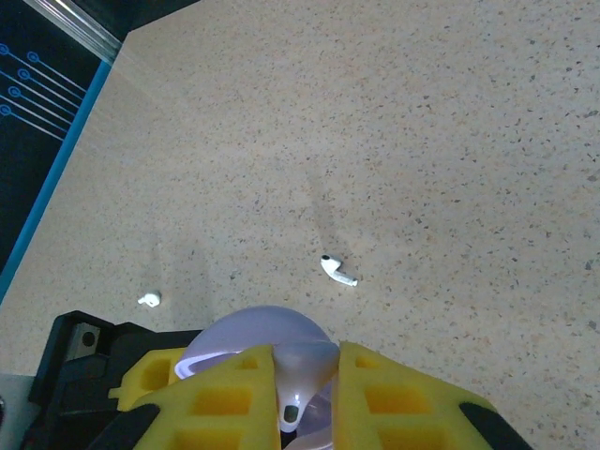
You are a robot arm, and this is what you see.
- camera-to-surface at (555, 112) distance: 234 millimetres
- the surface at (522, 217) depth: 222 millimetres
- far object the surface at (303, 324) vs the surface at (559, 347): The surface at (559, 347)
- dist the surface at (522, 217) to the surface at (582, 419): 109 millimetres
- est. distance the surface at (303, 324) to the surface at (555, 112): 234 millimetres
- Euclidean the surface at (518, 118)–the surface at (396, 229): 110 millimetres
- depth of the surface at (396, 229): 263 millimetres
